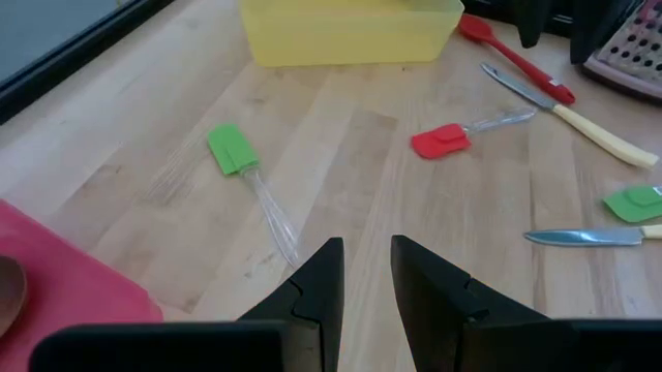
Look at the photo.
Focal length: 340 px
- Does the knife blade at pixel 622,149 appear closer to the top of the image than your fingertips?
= yes
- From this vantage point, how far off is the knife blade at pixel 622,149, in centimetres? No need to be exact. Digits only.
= 35
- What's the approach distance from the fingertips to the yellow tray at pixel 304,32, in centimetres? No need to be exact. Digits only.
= 30
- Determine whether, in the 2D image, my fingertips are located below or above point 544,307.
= above
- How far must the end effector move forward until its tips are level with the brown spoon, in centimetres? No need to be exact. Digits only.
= 9
